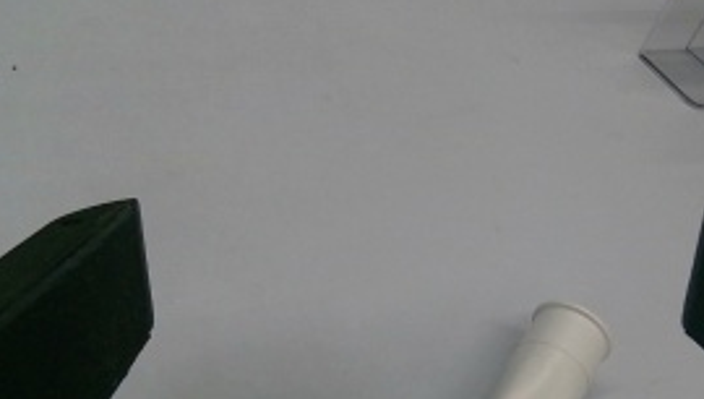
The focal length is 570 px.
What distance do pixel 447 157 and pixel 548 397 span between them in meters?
0.128

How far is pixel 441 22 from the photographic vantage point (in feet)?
1.147

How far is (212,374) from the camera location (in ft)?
0.579

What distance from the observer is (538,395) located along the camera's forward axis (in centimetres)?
16.2

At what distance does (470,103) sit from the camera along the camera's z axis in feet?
0.967

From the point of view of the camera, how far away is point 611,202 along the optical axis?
0.256m

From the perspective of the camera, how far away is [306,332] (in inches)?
7.50

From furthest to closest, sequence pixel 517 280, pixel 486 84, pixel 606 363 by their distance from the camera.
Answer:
pixel 486 84 > pixel 517 280 > pixel 606 363

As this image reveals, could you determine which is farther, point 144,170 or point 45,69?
point 45,69

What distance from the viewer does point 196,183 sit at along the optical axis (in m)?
0.231

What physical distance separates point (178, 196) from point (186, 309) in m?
0.052

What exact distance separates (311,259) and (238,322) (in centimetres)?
3.7

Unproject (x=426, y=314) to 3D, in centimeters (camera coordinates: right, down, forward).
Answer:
(2.7, 4.1, 20.2)

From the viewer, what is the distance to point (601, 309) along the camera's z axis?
21.2 cm

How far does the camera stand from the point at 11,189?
217 millimetres

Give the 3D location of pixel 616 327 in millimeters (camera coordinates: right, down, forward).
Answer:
(100, 48, 208)

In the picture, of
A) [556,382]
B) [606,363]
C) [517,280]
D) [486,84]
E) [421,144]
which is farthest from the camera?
[486,84]

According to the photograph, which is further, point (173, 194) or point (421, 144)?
point (421, 144)

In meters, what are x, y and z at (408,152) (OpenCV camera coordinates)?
(0.026, -0.022, 0.261)

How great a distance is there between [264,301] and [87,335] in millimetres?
126

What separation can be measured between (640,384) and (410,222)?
103mm

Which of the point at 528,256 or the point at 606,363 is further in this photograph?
the point at 528,256

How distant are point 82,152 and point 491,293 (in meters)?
0.172
